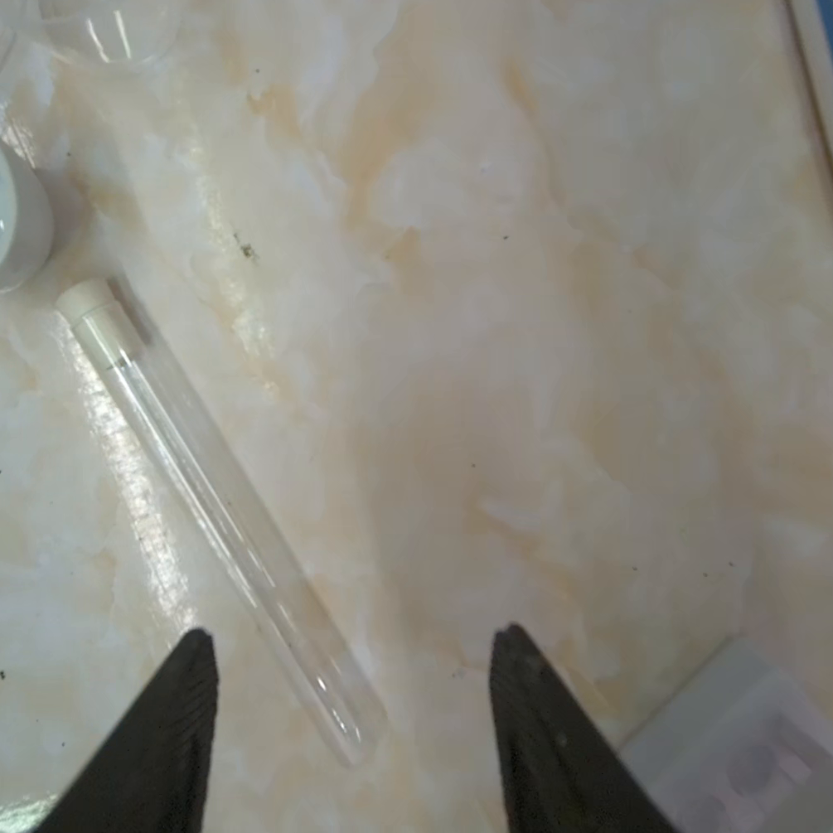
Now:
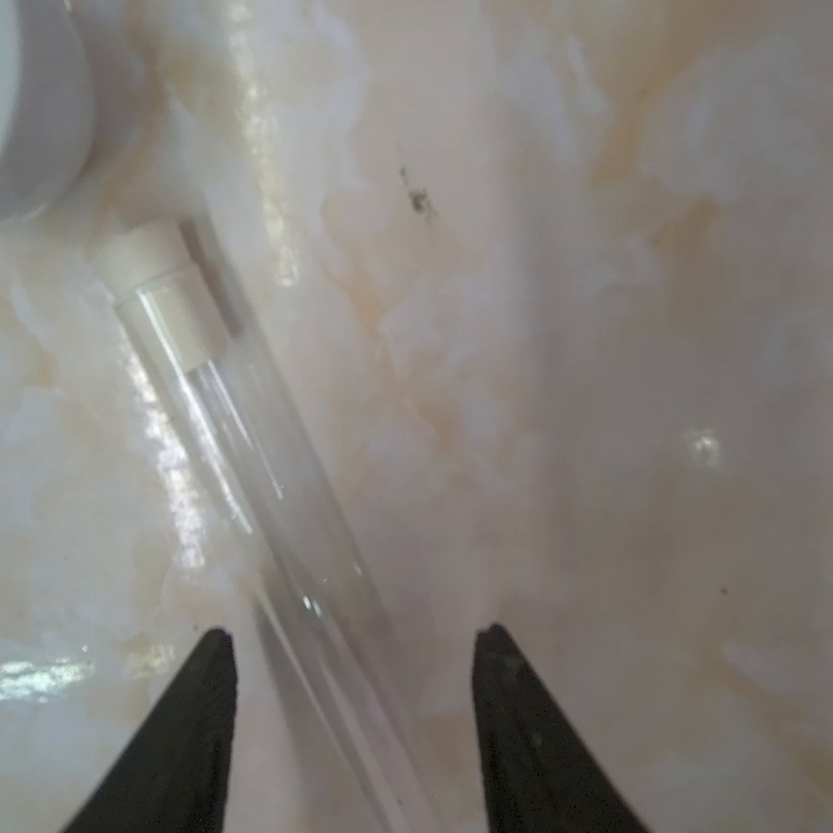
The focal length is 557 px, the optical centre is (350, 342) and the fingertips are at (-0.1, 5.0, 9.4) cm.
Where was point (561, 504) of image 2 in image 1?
[362, 422]
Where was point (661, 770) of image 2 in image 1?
[462, 596]
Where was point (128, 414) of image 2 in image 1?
[85, 399]
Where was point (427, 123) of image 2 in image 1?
[245, 207]
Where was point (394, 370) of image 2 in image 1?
[246, 351]
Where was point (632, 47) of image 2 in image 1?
[354, 153]
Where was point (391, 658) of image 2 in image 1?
[272, 539]
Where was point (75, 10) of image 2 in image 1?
[38, 168]
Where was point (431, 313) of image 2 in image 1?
[264, 314]
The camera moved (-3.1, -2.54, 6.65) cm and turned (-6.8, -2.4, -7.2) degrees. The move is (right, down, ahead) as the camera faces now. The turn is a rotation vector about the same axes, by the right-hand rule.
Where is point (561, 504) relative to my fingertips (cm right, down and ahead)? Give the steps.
Same point in image 1: (362, 422)
Lens distortion: small
Without the rotation = (362, 422) rotated by (6.8, 2.4, 7.2) degrees = (379, 358)
Parallax in x = 379 - 561 = -182 px
Pixels from centre = 379 - 350 = 29 px
Depth = (focal length * move right - pixels from centre * move ahead) / parallax = (557 * (-3.1) - 29 * 6.65) / (-182) = (-1726.7 - 192.85) / (-182) = -1919.55 / (-182) = 10.5 cm
Right of the camera ~ 4.0 cm
Down from the camera ~ 2.9 cm
From the fingertips = (right, down, depth) - fingertips = (4.0, 2.9, 10.5) - (-0.1, 5.0, 9.4) = (4.1, -2.1, 1.1) cm
If I closed now, would that point be between the fingertips? no
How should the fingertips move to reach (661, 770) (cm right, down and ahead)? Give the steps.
Same point in image 1: (462, 596)
Lens distortion: small
Without the rotation = (462, 596) rotated by (6.8, 2.4, 7.2) degrees = (453, 534)
Parallax in y = 534 - 770 = -236 px
Pixels from centre = 534 - 342 = 192 px
Depth = (focal length * move down - pixels from centre * move ahead) / parallax = (557 * (-2.54) - 192 * 6.65) / (-236) = (-1414.78 - 1276.8) / (-236) = -2691.58 / (-236) = 11.4 cm
Right of the camera ~ 6.4 cm
Down from the camera ~ 8.2 cm
From the fingertips = (right, down, depth) - fingertips = (6.4, 8.2, 11.4) - (-0.1, 5.0, 9.4) = (6.5, 3.2, 2.0) cm
If I closed now, would that point be between the fingertips? no
